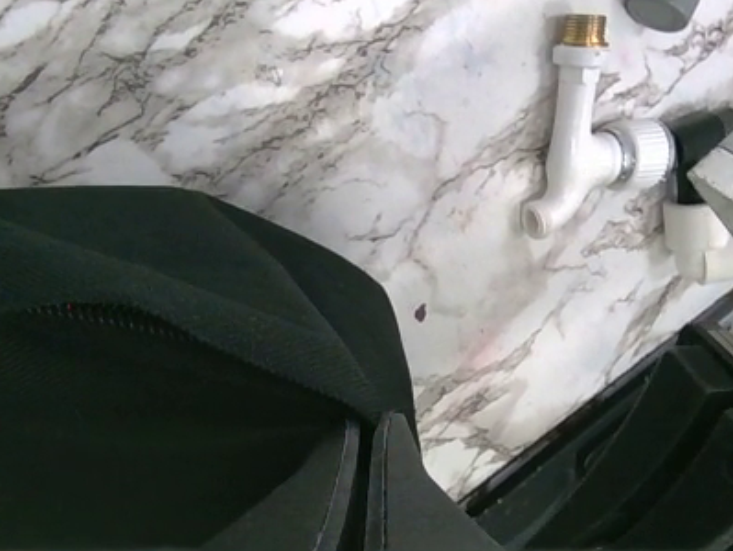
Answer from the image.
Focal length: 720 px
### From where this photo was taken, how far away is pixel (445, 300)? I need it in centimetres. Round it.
37 cm from the camera.

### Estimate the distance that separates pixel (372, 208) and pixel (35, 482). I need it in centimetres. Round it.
Best guess: 18 cm.

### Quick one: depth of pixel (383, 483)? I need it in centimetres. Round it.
Approximately 10 cm.

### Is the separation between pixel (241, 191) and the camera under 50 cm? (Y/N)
Y

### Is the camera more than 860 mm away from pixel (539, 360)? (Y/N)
N

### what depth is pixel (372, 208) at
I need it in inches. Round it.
I'd estimate 13 in.

